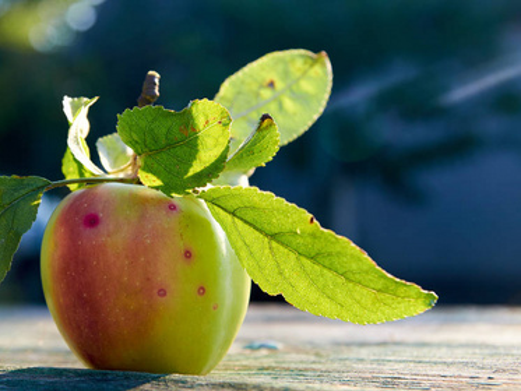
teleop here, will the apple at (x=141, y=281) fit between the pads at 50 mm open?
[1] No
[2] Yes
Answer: [1]
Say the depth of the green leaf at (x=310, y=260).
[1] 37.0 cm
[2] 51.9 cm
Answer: [1]
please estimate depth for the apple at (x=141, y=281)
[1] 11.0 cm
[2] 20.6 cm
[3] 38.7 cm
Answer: [3]
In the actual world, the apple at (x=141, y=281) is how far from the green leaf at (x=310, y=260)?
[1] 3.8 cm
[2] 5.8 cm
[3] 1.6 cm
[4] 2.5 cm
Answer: [2]
